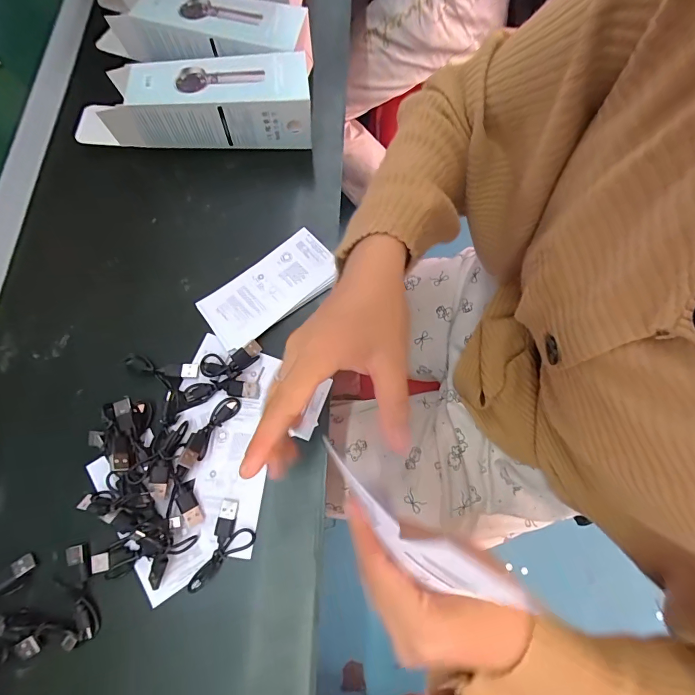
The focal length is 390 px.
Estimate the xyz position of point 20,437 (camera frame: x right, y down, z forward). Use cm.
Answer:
(-27.0, 7.4, 32.1)

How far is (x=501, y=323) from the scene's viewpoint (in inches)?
15.70

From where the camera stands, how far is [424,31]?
72.5 centimetres

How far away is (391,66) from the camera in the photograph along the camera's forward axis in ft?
2.52

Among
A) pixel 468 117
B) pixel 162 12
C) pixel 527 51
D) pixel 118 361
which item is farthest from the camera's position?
pixel 162 12

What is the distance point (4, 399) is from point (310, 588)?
11.72 inches

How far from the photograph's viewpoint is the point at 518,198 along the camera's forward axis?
302 mm

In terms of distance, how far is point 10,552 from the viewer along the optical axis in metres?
0.29

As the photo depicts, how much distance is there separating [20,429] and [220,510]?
184 millimetres

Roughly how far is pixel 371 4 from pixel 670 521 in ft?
3.04

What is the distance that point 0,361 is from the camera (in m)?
0.34

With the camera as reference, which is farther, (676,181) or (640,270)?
(640,270)

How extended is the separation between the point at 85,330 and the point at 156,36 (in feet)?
0.97

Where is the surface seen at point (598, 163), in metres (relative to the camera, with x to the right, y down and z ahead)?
(0.148, -0.108, 0.229)

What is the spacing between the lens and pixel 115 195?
377 mm

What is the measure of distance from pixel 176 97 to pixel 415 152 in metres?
0.21

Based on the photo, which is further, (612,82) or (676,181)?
(612,82)

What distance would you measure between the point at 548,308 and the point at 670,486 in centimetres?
12.6

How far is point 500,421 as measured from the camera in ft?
1.32

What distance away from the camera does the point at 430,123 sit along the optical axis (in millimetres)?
316

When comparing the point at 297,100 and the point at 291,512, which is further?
the point at 297,100

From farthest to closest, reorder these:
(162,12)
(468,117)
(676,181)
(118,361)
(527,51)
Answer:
(162,12) > (118,361) > (468,117) > (527,51) > (676,181)

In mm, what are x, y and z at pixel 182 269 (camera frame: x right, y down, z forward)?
(-153, -72, 361)
